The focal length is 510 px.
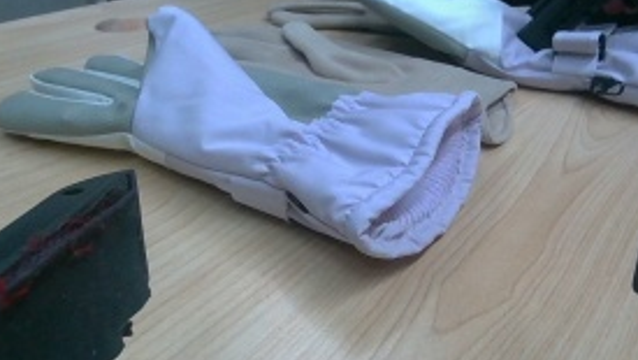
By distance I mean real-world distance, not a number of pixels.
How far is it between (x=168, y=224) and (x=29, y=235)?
0.151 meters

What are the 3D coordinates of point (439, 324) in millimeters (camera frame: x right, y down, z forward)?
(41, 48, 168)

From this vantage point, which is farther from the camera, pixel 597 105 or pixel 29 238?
pixel 597 105

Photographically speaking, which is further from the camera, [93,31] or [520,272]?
[93,31]

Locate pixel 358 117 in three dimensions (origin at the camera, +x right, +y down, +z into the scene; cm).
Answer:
(1.6, -2.5, 19.9)

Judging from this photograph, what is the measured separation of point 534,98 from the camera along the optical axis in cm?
32.0

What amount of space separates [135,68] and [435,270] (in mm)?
202

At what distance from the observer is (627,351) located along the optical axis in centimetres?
15.6

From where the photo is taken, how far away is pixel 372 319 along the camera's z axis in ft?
0.558

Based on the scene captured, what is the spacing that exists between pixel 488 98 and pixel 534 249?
0.121 metres

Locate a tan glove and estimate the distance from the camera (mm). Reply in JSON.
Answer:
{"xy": [363, 54], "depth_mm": 339}

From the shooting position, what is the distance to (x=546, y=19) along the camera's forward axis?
331 mm

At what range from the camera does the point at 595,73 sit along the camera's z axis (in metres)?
0.306

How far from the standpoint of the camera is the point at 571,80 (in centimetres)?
31.7

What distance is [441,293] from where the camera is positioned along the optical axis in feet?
0.587

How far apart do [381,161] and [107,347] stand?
0.124 m

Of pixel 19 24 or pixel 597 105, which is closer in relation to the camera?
pixel 597 105

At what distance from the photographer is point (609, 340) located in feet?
0.525
